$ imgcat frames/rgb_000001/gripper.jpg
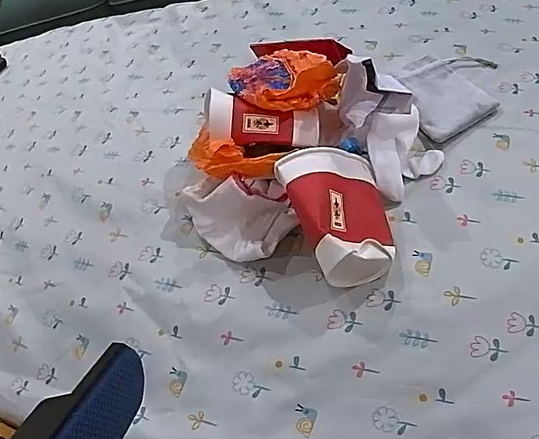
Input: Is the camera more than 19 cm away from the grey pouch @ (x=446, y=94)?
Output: yes
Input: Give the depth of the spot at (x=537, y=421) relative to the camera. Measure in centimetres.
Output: 25
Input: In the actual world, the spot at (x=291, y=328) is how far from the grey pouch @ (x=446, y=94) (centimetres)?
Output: 25
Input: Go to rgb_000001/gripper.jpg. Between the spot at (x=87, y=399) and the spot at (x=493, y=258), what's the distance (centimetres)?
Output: 30
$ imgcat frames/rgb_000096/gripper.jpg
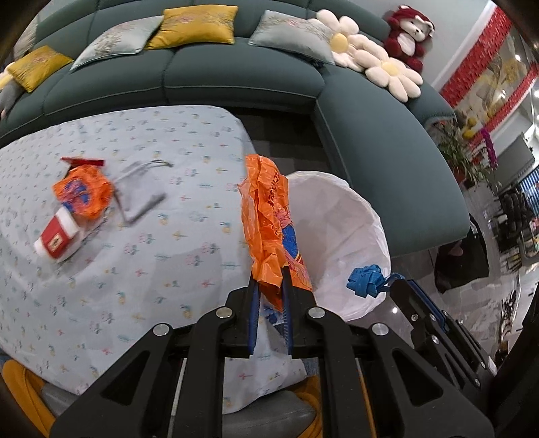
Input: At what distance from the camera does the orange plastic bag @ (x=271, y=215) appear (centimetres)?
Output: 14
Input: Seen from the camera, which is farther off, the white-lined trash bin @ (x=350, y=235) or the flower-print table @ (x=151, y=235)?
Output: white-lined trash bin
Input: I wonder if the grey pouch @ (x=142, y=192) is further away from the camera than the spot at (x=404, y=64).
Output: no
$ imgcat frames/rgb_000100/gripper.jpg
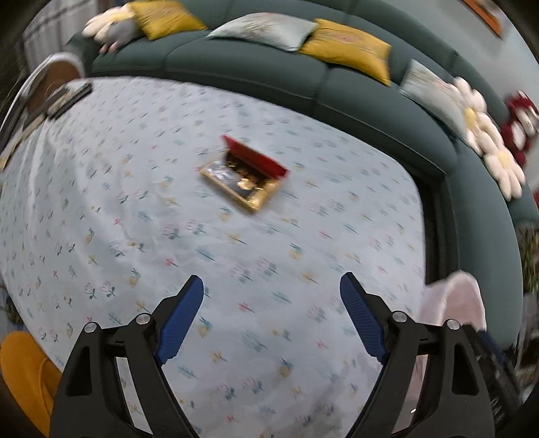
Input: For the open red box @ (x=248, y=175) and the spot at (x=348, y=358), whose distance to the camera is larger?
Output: open red box @ (x=248, y=175)
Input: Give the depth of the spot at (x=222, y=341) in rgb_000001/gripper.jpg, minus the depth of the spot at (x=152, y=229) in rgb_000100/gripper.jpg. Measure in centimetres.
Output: 12
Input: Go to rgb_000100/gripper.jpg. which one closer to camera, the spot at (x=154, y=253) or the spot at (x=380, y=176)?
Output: spot at (x=154, y=253)
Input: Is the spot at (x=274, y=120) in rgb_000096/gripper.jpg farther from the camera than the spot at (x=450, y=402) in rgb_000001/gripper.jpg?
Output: yes
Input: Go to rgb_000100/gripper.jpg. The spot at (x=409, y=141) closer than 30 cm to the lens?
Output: no
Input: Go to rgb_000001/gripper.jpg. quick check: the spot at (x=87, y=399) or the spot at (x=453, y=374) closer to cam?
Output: spot at (x=87, y=399)
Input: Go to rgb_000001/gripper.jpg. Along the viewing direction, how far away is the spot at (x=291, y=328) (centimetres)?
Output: 34
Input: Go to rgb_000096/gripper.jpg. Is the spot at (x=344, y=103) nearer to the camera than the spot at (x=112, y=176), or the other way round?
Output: spot at (x=112, y=176)
